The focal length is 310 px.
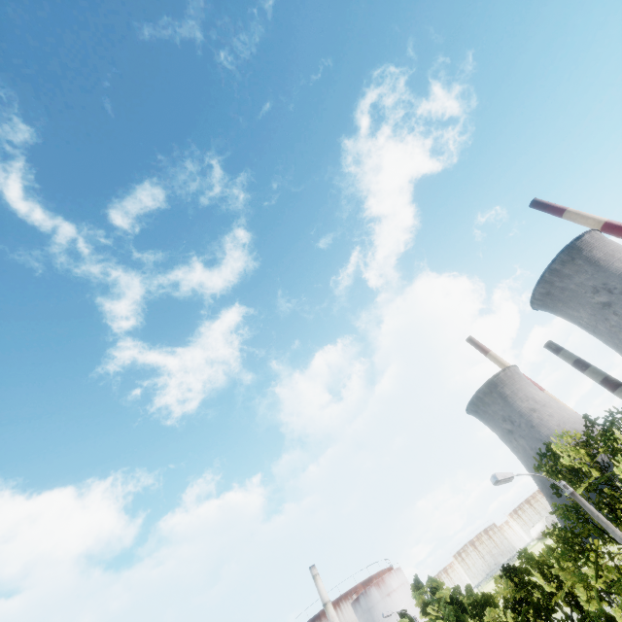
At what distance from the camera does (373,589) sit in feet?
207

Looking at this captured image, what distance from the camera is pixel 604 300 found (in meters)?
71.8

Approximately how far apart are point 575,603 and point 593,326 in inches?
3006

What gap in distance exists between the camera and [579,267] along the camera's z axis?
7575 cm

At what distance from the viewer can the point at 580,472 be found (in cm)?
1549

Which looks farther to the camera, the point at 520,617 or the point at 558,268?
the point at 558,268

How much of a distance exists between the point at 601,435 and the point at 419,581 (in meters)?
27.1

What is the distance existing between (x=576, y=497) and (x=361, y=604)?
7361cm

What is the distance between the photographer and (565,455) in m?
15.1

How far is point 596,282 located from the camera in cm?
7312

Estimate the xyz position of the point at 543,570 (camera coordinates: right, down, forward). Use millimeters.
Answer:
(16395, 18312, 21906)

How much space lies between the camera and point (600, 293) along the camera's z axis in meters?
72.4

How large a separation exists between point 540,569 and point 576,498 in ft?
53.9

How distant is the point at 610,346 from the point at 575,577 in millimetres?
79757

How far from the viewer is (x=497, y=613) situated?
23.7 meters

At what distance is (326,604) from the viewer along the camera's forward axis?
201 ft

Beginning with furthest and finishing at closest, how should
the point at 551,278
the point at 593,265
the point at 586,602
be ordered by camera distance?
the point at 551,278, the point at 593,265, the point at 586,602

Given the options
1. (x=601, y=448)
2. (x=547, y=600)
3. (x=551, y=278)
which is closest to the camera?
(x=601, y=448)

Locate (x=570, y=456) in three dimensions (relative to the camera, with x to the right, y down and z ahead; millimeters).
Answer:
(12837, 7201, 15414)

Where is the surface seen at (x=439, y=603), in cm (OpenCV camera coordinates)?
(1187, 2691, 2866)

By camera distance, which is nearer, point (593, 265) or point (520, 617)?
point (520, 617)

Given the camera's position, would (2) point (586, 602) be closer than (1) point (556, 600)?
Yes

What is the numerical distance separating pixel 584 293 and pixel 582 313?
5029 millimetres
